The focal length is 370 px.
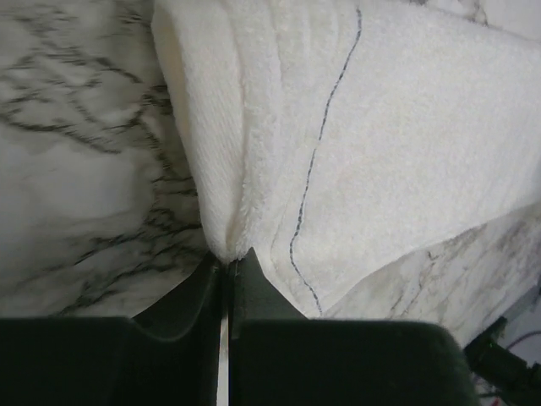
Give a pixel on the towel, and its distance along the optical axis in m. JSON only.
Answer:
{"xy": [410, 135], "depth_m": 0.228}

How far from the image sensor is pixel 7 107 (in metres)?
0.091

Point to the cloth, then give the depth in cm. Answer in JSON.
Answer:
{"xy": [233, 245], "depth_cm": 13.8}

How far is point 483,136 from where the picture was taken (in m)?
0.296

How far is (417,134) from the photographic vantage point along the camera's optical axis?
233mm

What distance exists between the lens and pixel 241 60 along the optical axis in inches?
4.91

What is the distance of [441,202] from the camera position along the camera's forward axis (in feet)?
0.967

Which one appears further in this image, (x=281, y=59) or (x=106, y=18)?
(x=281, y=59)

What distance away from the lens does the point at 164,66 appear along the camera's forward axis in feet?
0.368

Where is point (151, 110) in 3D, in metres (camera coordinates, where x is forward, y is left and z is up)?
(0.117, 0.039, 0.030)

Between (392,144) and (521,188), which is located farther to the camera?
(521,188)

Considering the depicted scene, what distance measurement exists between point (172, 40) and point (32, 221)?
2.70 inches

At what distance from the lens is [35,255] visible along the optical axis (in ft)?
0.360

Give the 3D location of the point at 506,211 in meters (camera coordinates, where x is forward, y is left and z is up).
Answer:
(0.430, -0.268, -0.010)

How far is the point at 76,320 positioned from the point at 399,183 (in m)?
0.231

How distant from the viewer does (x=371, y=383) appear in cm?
3.1

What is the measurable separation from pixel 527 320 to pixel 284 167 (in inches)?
36.68

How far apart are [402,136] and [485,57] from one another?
0.086 m

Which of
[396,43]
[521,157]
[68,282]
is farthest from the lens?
[521,157]
